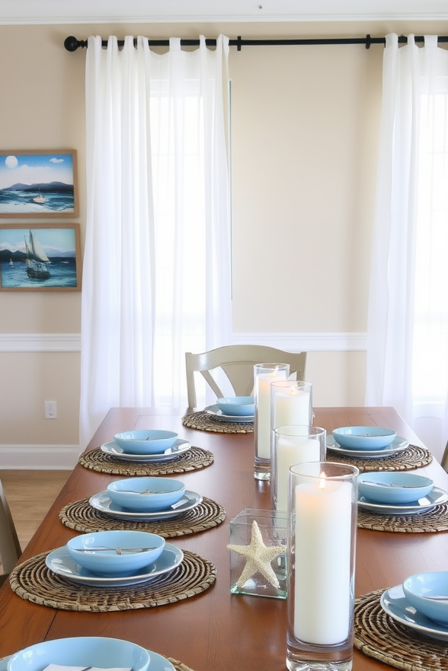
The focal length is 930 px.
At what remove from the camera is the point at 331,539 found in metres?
1.17

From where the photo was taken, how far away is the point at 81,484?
87.2 inches

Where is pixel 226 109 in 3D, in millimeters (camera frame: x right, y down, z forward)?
(14, -1196, 4978)

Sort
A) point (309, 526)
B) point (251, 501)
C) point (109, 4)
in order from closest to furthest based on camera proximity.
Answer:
point (309, 526) → point (251, 501) → point (109, 4)

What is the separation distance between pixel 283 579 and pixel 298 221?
377 cm

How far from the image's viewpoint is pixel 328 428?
9.05 feet

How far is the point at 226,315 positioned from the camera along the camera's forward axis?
5005mm

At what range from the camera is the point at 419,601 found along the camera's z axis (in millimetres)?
1328

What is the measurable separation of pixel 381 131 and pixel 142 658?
417 centimetres

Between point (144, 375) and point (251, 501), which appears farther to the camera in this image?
point (144, 375)

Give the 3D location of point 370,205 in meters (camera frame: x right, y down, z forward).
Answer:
(0.80, -0.71, 5.10)

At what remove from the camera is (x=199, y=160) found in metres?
4.99

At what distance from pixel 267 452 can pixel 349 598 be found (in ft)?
3.35

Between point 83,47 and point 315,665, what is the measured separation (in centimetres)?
435

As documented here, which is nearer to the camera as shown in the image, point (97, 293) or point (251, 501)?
point (251, 501)

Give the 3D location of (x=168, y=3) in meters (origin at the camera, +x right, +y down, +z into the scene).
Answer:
(-0.29, -1.73, 4.92)

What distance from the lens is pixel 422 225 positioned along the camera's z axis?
4.99 metres

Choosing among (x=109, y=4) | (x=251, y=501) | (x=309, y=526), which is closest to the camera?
(x=309, y=526)

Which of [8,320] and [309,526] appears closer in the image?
[309,526]

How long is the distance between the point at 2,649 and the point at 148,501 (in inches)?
23.9

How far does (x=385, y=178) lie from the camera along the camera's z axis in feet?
16.2

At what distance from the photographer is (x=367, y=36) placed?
4.92 metres

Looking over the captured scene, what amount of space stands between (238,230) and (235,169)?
0.33 meters
